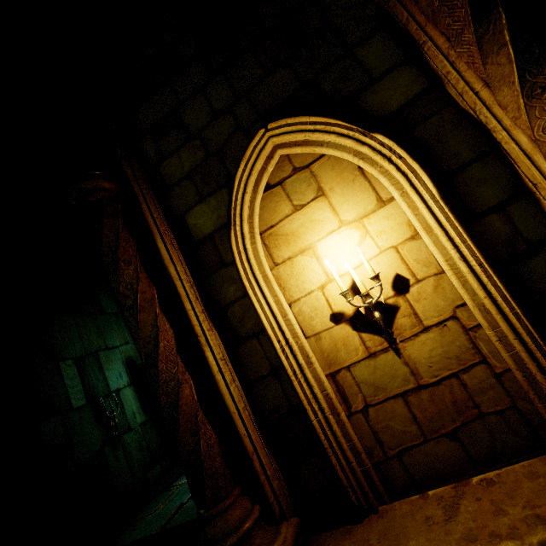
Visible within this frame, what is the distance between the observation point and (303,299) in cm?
310

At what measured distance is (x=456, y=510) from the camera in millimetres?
2170

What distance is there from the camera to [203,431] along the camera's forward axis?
9.27 ft

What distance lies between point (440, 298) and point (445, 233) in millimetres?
637

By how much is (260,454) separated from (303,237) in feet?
7.76

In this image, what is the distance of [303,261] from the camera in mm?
3127

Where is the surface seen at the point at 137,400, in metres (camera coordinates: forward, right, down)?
(7.40, -3.67, 3.46)

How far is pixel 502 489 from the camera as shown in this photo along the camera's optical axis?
2.15 m

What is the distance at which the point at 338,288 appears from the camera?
2.99 m

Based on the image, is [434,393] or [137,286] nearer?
[434,393]

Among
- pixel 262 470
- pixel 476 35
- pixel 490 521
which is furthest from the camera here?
pixel 262 470

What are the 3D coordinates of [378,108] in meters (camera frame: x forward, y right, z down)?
(2.78, 1.07, -1.67)

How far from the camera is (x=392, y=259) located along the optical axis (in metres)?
2.83

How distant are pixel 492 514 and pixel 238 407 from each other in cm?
222

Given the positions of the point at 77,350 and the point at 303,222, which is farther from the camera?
the point at 77,350

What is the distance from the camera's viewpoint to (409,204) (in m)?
2.74

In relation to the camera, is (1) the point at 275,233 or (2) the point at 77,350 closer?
(1) the point at 275,233

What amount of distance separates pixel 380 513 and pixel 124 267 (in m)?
3.60

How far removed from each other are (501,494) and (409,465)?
72 cm

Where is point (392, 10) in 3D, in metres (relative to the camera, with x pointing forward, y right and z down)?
(2.77, 1.21, -2.66)

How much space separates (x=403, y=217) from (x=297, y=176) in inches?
49.8

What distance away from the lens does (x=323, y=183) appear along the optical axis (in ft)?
10.2

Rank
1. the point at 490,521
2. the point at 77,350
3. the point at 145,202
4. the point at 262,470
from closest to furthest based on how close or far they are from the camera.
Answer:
the point at 490,521, the point at 262,470, the point at 145,202, the point at 77,350
